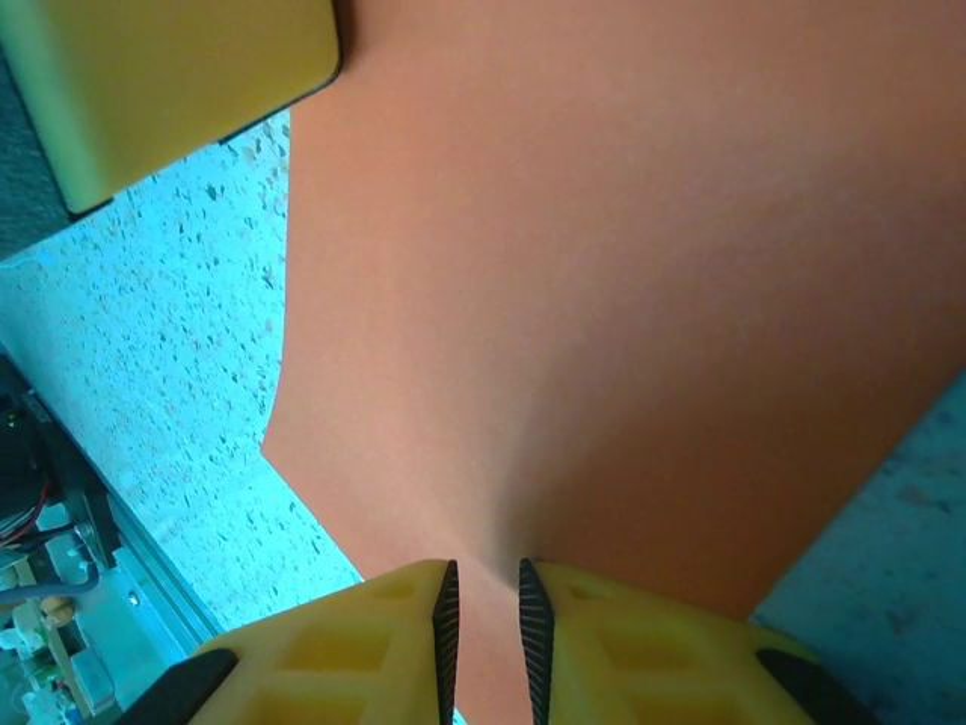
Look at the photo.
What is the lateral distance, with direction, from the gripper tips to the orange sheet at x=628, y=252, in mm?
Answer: Right 14 millimeters
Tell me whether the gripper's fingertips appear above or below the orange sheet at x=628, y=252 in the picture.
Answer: Below
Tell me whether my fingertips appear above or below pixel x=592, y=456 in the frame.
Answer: Below
